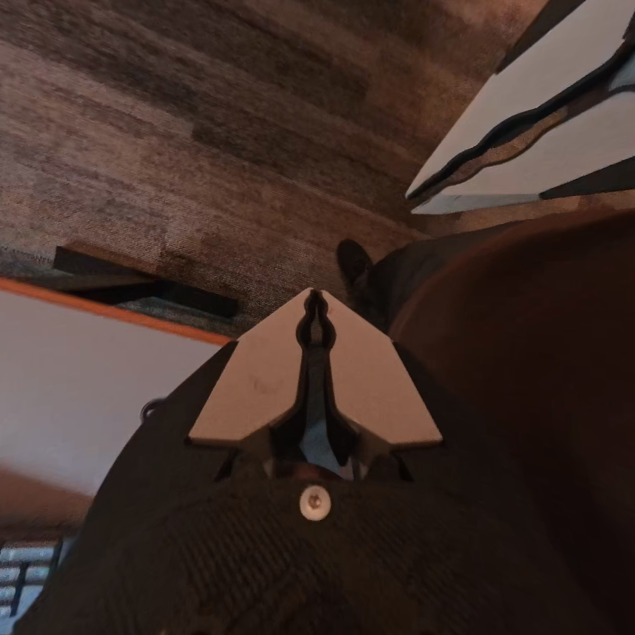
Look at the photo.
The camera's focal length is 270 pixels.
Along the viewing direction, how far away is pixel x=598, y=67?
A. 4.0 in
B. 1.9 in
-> A. 4.0 in
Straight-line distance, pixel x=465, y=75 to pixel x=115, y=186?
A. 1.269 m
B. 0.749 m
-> A. 1.269 m
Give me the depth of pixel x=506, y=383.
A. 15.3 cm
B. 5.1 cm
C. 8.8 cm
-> A. 15.3 cm
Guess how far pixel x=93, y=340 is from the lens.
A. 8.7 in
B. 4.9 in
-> A. 8.7 in
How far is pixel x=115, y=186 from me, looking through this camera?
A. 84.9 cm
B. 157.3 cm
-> A. 84.9 cm
